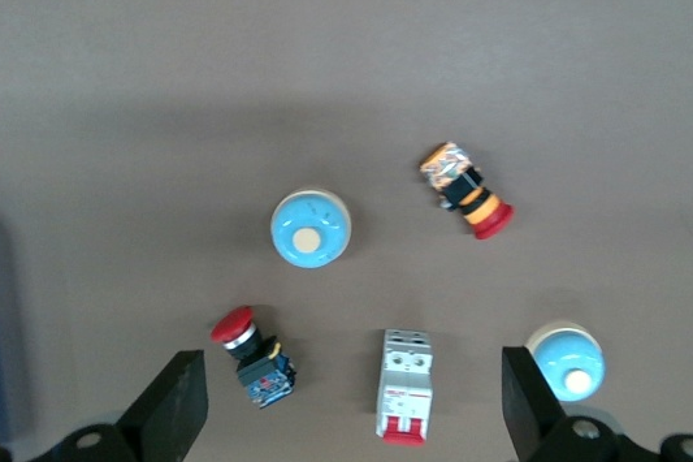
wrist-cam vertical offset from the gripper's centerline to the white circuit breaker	down 12.9 cm
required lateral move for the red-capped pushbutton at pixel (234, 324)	left
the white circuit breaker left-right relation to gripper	right
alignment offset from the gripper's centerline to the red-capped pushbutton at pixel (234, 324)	left 11.0 cm and down 8.9 cm
